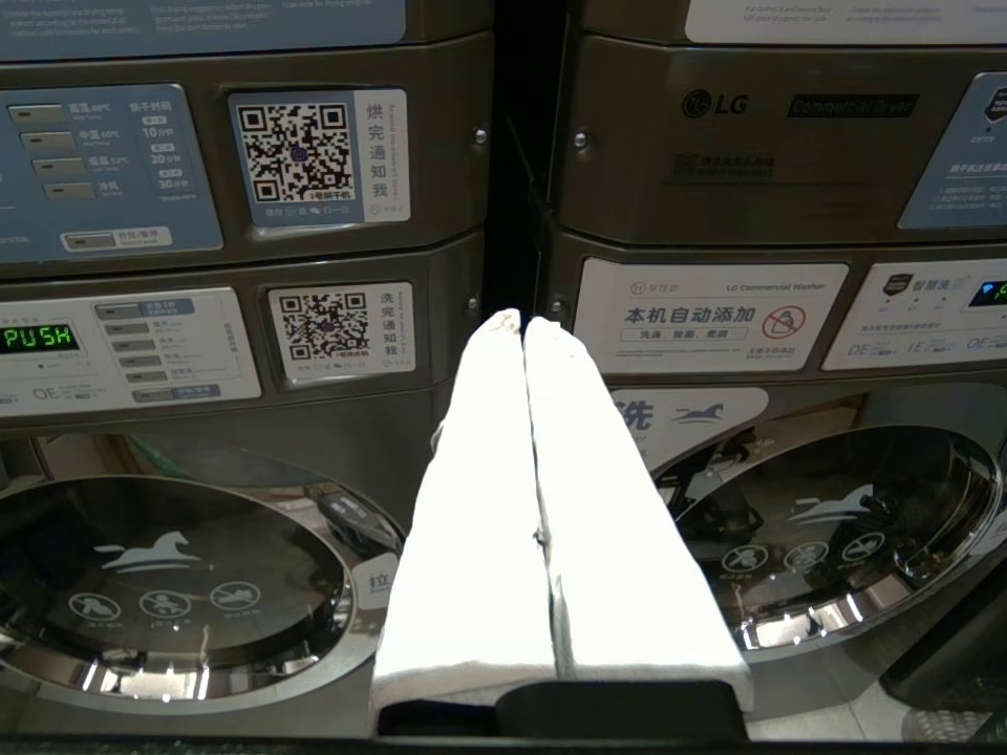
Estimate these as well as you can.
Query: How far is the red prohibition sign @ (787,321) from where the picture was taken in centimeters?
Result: 53.6 cm
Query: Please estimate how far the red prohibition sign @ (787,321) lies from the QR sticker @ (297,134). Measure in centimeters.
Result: 39.0 cm
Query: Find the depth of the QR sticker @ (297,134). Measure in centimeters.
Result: 40.4 cm
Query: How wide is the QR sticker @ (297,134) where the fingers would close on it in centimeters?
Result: 6.3 cm
